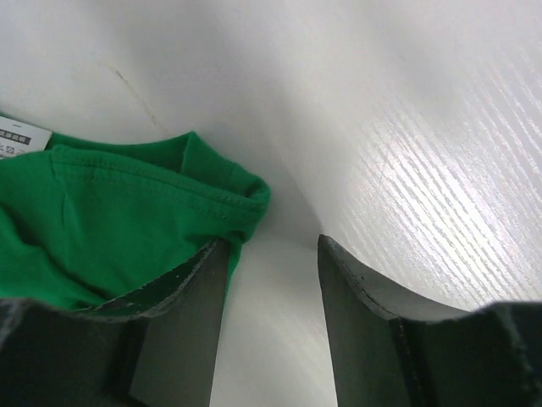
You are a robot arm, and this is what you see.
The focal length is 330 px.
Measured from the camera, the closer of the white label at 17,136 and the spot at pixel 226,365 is the white label at 17,136.
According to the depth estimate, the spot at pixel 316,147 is 150 mm from the camera.
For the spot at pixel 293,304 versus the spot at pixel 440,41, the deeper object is the spot at pixel 293,304.
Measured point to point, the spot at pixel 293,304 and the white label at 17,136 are 156 mm apart.
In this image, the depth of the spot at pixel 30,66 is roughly 158 mm.
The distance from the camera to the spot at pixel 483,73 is 135 mm.
